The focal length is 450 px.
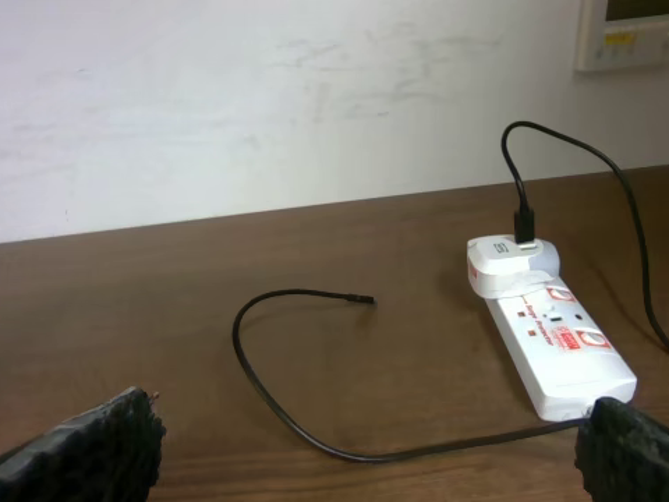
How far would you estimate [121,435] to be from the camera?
8.6 centimetres

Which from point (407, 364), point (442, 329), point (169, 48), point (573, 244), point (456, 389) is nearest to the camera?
point (456, 389)

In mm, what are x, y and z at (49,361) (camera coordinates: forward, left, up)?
(413, 246, -96)

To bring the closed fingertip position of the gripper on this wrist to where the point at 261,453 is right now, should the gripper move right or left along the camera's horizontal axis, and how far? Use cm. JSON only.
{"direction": "left", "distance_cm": 5.4}

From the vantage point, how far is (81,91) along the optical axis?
1.856 feet

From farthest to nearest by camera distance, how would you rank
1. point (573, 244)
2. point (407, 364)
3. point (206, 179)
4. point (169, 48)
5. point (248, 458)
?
point (206, 179) > point (169, 48) > point (573, 244) > point (407, 364) > point (248, 458)

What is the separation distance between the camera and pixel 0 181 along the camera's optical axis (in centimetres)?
61.8

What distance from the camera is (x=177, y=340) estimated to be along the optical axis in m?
0.411

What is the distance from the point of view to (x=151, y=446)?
97mm

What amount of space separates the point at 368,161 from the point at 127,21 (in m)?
0.322

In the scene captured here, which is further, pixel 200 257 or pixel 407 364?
pixel 200 257

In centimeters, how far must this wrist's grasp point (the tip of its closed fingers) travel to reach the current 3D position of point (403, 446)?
21.0

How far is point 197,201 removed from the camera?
0.632 meters

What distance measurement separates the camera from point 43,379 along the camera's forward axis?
391 millimetres

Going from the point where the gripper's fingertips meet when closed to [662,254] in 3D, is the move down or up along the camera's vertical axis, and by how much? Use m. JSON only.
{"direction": "up", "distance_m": 0.031}

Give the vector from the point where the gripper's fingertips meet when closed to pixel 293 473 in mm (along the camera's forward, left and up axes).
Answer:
(184, 33, -101)

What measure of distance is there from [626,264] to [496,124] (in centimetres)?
25.3

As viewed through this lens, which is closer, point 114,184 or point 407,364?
point 407,364

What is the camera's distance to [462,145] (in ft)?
1.947

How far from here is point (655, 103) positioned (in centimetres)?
56.3

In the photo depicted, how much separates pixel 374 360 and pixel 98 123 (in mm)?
466

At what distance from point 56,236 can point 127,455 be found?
26.22 inches

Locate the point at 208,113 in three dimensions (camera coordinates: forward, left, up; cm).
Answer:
(57.8, 15.6, 17.1)

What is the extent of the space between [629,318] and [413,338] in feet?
0.585

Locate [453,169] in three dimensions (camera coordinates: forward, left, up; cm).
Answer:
(61.0, -16.5, 11.2)

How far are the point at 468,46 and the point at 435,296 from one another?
32.2 cm

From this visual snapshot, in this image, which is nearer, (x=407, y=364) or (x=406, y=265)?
(x=407, y=364)
